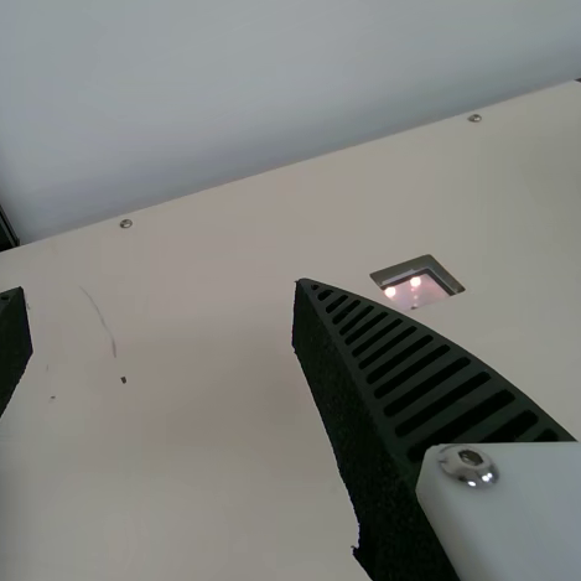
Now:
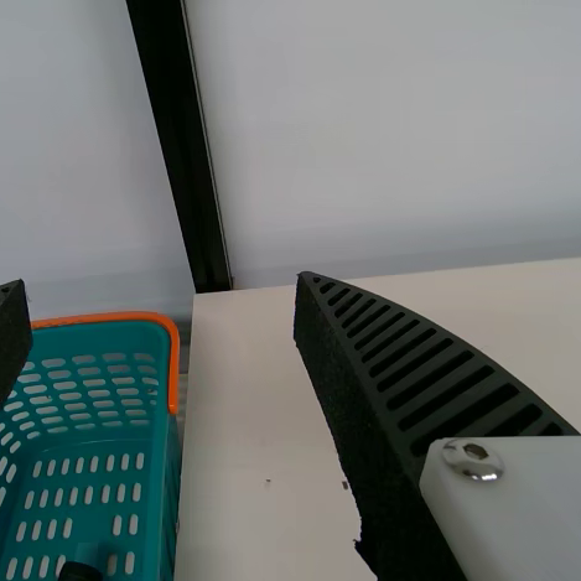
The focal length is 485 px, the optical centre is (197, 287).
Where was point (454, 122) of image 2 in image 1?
[171, 50]
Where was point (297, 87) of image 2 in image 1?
[16, 30]
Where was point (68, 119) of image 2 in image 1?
out of view
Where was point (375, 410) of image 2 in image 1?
on the gripper
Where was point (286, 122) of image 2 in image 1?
[17, 67]
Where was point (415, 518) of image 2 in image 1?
on the gripper
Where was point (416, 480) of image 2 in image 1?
on the gripper
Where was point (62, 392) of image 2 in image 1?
out of view
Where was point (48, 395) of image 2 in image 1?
out of view
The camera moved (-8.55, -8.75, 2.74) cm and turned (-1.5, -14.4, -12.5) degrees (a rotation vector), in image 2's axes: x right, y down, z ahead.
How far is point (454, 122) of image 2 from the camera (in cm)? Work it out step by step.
Same point in image 1: (171, 50)
Lens distortion: small
With the camera's turn undone = (171, 50) rotated by (1.5, 14.4, 12.5) degrees = (350, 40)
Shift in x = 350 − 454 = -104 px
Pixels from centre = 350 − 197 = 153 px
Depth = (focal length × move right − pixels from centre × move ahead) / shift = (485 × (-8.55) − 153 × 2.74) / (-104) = (-4146.75 − 419.22) / (-104) = -4565.97 / (-104) = 43.9 cm
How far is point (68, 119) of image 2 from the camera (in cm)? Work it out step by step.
Same point in image 1: out of view, so can't triangulate
Depth ≈ 45.3 cm
